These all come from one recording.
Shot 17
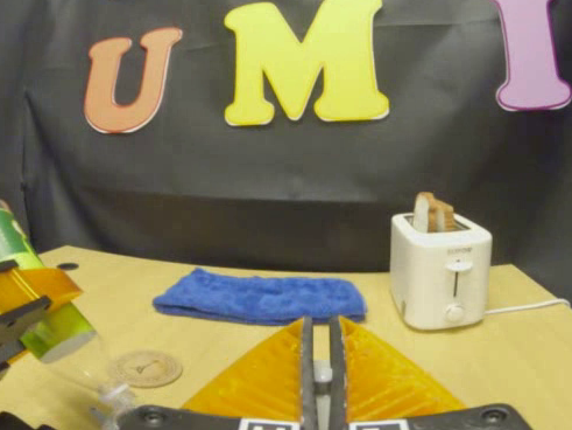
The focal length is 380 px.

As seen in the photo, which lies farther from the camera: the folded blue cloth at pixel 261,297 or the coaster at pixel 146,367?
folded blue cloth

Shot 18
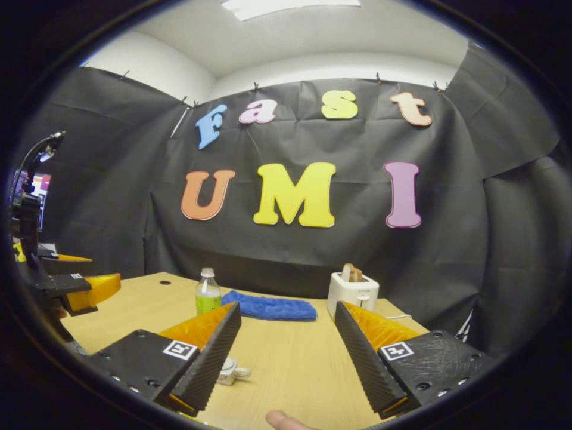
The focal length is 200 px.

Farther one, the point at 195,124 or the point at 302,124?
point at 195,124

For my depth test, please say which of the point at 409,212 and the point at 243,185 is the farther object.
point at 243,185

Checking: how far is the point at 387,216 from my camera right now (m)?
0.641

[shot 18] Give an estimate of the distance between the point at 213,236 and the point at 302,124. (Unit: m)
0.761

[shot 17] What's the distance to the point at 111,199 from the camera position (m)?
0.873

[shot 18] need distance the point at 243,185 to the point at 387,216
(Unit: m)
0.631

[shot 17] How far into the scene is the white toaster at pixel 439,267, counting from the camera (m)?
0.444

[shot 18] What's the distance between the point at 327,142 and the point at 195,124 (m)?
0.956

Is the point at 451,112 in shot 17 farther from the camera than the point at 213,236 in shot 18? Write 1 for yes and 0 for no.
0

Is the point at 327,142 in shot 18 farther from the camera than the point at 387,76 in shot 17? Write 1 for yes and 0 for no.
1

